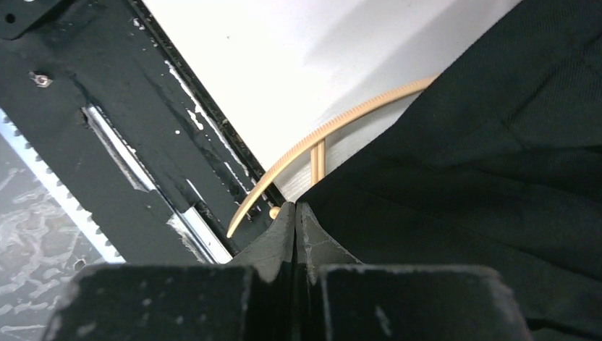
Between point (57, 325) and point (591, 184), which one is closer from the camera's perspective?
point (57, 325)

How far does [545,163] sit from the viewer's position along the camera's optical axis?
0.198 metres

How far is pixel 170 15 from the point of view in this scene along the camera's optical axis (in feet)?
0.685

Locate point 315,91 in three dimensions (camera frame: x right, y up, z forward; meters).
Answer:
(0.010, 0.054, 0.215)

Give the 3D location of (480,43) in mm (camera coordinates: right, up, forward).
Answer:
(101, 72, 177)

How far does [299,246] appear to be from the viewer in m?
0.093

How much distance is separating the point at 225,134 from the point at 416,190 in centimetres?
13.7

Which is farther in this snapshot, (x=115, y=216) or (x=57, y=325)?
(x=115, y=216)

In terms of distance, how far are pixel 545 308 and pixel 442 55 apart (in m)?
0.176

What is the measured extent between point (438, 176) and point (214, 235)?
0.531 feet

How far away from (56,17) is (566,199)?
13.82 inches

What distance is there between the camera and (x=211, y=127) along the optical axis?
0.715 ft

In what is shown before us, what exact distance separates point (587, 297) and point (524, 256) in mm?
43

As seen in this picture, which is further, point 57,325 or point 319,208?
point 319,208

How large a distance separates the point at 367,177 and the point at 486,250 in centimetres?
8.9

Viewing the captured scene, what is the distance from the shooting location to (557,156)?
0.641 ft

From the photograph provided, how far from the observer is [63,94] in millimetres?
211

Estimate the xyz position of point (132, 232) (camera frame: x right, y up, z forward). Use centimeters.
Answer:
(-12.3, -4.5, 22.4)

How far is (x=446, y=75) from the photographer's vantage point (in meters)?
0.183

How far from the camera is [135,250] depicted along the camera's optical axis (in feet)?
0.742

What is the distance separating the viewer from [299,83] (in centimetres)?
21.4
